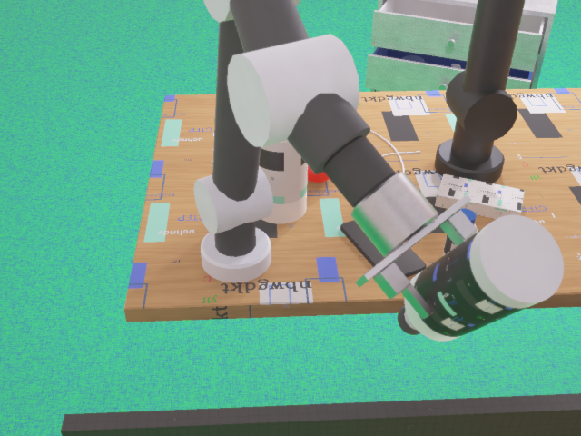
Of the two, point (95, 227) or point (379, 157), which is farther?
point (95, 227)

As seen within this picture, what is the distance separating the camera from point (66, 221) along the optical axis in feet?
8.25

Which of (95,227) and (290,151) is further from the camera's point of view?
(95,227)

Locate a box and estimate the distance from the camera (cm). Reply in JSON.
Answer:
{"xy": [481, 196], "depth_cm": 114.5}

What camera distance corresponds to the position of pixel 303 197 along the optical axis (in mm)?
1116

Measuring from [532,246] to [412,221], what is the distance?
0.10 meters

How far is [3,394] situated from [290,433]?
1.45 m

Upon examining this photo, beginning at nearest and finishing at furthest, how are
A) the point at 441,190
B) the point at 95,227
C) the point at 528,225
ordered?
the point at 528,225 < the point at 441,190 < the point at 95,227

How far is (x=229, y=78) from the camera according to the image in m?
0.60

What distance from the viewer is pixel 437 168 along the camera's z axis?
1.24 metres

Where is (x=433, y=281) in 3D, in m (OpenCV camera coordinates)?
(0.112, 0.049, 0.536)

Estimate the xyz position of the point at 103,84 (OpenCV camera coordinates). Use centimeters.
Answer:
(-92.5, -65.9, 339.0)

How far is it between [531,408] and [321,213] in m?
0.52

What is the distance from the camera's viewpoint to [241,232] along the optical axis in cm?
97.5

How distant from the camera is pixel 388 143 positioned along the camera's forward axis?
132.0cm

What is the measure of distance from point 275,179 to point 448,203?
30.4 cm

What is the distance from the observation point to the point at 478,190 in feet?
3.81

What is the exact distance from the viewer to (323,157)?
1.839 feet
